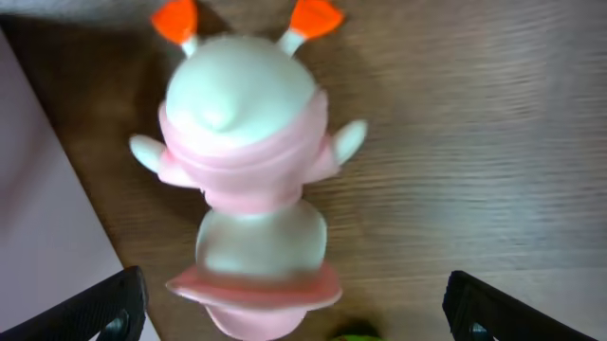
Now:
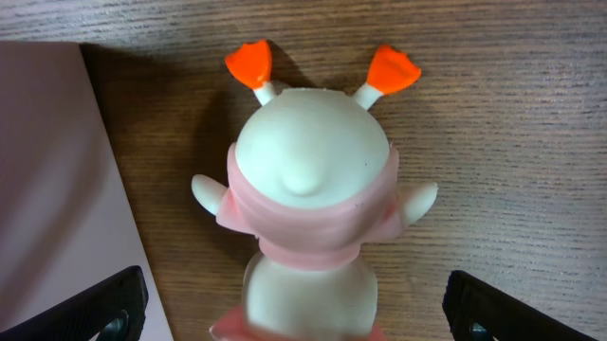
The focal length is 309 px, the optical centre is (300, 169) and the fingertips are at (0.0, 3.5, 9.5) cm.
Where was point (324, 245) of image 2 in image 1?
[259, 183]
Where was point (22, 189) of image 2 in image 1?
out of view
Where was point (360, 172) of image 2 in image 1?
[283, 108]
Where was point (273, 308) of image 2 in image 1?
[225, 253]
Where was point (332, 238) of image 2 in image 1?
[264, 174]
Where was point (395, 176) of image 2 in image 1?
[323, 115]
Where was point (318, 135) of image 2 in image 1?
[235, 76]
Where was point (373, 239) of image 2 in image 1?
[311, 178]
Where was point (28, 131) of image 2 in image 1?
out of view
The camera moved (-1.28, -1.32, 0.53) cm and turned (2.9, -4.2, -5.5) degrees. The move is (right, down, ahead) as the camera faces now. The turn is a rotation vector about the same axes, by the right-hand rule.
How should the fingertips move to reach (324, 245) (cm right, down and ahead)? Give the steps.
Same point in image 1: (259, 183)
Lens distortion: small
Corrected for the turn = (259, 183) rotated by (-2.9, 4.2, 5.5) degrees = (280, 196)
Disparity in y = 196 - 245 = -49 px
Pixels from centre = 196 - 169 = 27 px
Depth = (focal length × move down - pixels from centre × move ahead) / disparity = (309 × (-1.32) - 27 × 0.53) / (-49) = (-407.88 - 14.31) / (-49) = -422.19 / (-49) = 8.6 cm
Right of the camera = (x - centre x) × depth / focal length = (324 - 300) × 8.6 / 309 = 0.7 cm
Down from the camera = (y - centre y) × depth / focal length = (245 - 169) × 8.6 / 309 = 2.1 cm
Offset = (right, down, depth) - fingertips = (0.7, 2.1, 8.6) - (0.0, 3.5, 9.5) = (0.7, -1.4, -0.9) cm
Would closing now pinch that exact spot? maybe
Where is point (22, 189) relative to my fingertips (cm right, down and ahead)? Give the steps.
Same point in image 1: out of view, so can't triangulate
Depth by eye ≈ 9.5 cm
Right of the camera = (x - centre x) × depth / focal length = (22 - 300) × 9.5 / 309 = -8.5 cm
Down from the camera = (y - centre y) × depth / focal length = (189 - 169) × 9.5 / 309 = 0.6 cm
Offset = (right, down, depth) - fingertips = (-8.5, 0.6, 9.5) - (0.0, 3.5, 9.5) = (-8.5, -2.9, 0.0) cm
Would closing now pinch that exact spot? no
